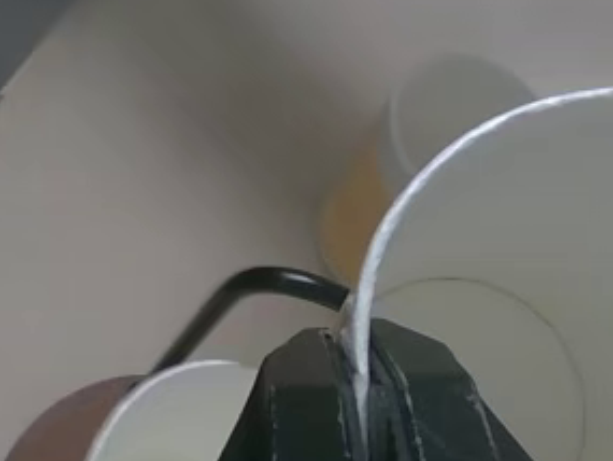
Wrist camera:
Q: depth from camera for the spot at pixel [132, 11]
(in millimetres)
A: It's about 368 mm away.
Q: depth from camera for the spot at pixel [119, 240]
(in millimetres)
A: It's about 319 mm away.
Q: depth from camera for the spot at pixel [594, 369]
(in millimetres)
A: It's about 147 mm away.
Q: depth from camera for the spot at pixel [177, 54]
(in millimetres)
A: It's about 368 mm away.
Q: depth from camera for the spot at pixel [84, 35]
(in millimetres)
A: It's about 353 mm away.
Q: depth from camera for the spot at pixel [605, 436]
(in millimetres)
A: It's about 147 mm away.
